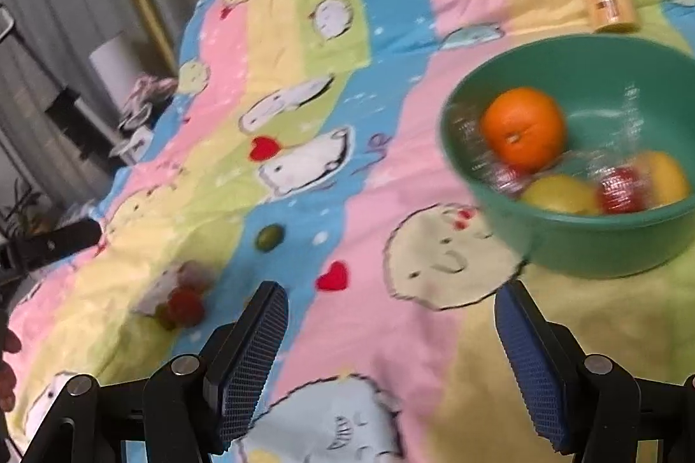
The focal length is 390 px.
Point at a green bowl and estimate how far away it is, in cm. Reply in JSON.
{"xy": [691, 115], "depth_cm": 23.3}
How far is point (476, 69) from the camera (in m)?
0.298
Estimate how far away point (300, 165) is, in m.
0.418
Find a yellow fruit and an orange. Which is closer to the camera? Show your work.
Yellow fruit: at (553, 193), depth ≈ 21.4 cm
Orange: at (522, 124), depth ≈ 27.3 cm
Compare the depths: 21.4 < 27.3
Closer: yellow fruit
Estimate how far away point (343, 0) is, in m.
0.619
